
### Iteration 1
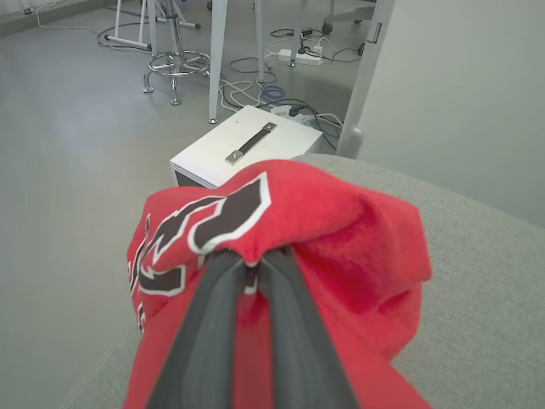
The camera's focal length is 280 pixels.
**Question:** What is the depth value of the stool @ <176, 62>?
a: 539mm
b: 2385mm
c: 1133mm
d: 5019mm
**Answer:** c: 1133mm


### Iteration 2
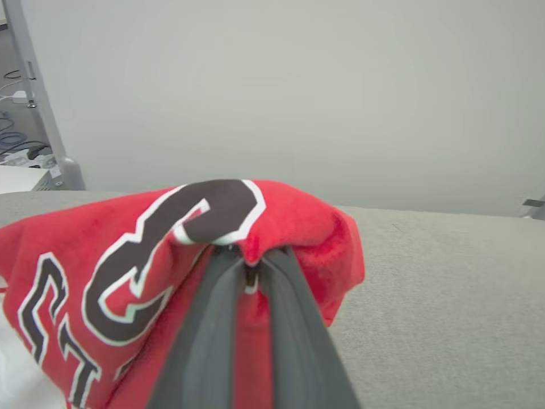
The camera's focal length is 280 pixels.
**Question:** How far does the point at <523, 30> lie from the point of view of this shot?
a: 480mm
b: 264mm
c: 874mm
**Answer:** a: 480mm

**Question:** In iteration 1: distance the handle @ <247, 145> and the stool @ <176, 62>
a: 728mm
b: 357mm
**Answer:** a: 728mm

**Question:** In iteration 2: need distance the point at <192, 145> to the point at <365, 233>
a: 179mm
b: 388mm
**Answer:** b: 388mm


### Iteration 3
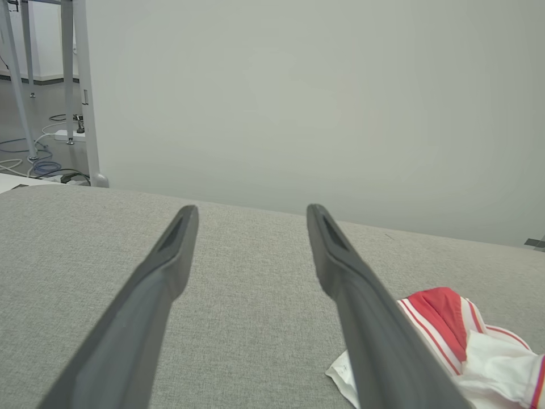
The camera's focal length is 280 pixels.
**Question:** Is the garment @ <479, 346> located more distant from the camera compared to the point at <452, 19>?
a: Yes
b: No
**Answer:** b: No

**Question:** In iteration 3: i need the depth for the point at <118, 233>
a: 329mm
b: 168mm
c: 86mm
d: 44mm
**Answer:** a: 329mm

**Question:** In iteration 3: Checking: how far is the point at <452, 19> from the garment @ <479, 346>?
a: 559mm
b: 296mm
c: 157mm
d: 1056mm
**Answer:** a: 559mm

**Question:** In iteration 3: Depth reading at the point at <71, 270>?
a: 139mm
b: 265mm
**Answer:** b: 265mm

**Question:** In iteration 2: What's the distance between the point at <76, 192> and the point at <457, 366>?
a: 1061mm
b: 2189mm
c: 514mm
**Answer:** c: 514mm

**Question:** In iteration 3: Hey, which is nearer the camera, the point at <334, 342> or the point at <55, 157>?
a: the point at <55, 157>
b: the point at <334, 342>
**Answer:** b: the point at <334, 342>

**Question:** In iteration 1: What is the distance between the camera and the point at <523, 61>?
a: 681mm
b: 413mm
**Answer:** b: 413mm

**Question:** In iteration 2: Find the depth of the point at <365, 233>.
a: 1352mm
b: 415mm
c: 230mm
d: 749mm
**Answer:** b: 415mm

